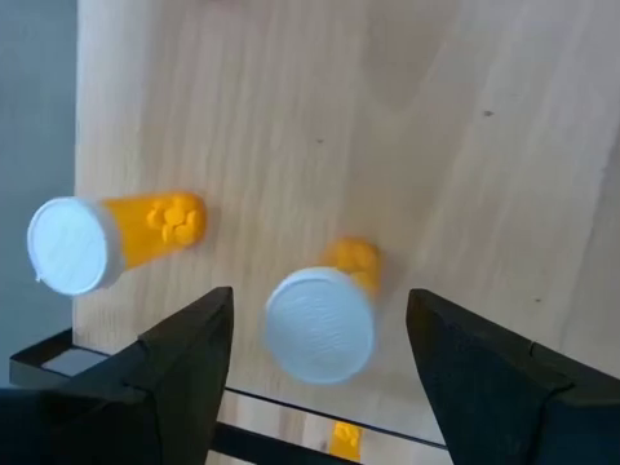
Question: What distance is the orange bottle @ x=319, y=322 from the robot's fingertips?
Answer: Approximately 0.8 in.

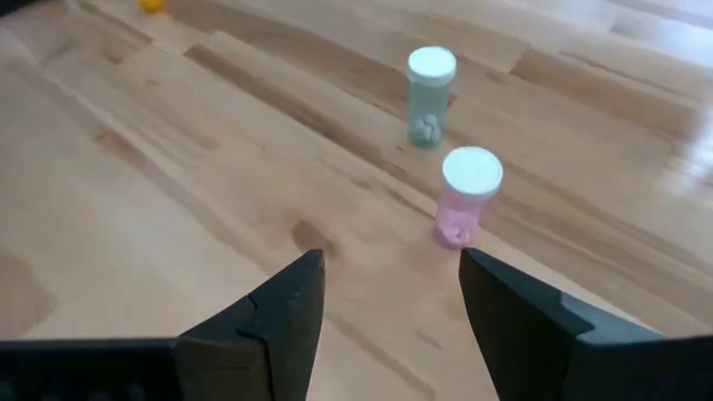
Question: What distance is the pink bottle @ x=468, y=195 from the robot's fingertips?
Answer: Approximately 2.4 in.

